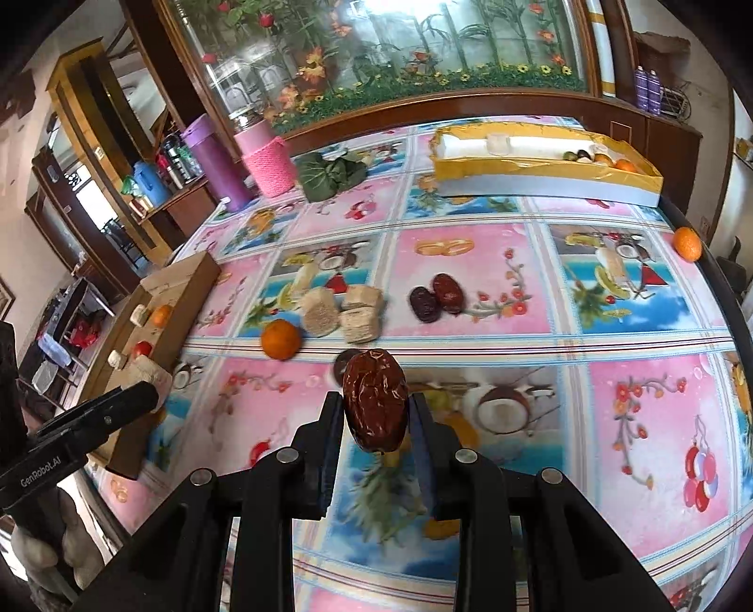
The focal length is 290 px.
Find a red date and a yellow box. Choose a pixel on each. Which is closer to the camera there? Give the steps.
Red date: at (375, 405), depth ≈ 11.0 cm
Yellow box: at (546, 165), depth ≈ 22.1 cm
Depths: 11.0 < 22.1
Closer: red date
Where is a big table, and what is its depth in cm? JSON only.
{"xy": [471, 283], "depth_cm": 21.3}
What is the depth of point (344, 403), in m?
0.12
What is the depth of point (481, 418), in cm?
15.0
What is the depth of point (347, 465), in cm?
15.5
